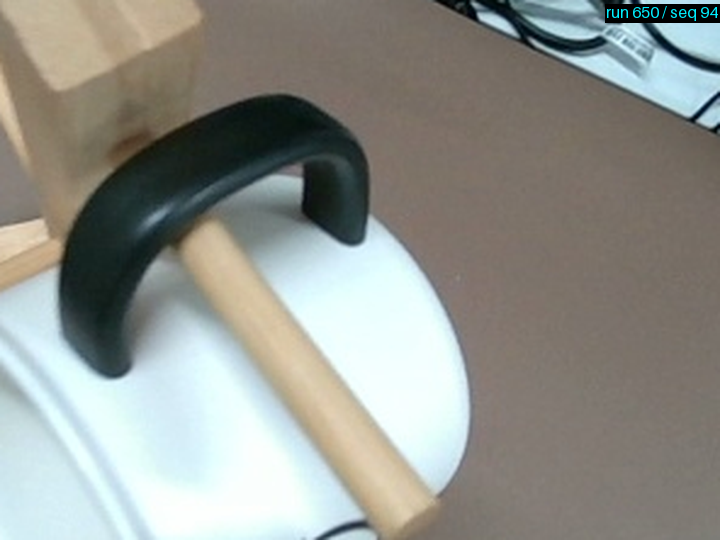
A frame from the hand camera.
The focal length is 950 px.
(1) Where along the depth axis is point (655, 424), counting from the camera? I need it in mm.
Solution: Its depth is about 508 mm.
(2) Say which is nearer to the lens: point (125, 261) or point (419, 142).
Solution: Pretty sure it's point (125, 261).
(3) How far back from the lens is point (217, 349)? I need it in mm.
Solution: I'd estimate 164 mm.
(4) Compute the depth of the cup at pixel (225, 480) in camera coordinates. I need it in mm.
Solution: About 159 mm.
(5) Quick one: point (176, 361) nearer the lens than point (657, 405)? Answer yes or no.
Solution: Yes.
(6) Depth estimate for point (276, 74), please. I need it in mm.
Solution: Depth: 511 mm.
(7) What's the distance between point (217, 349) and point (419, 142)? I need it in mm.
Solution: About 370 mm apart.
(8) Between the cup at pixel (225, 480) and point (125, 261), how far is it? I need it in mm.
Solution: Roughly 43 mm in a straight line.
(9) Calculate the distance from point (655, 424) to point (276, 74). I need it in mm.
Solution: About 274 mm.
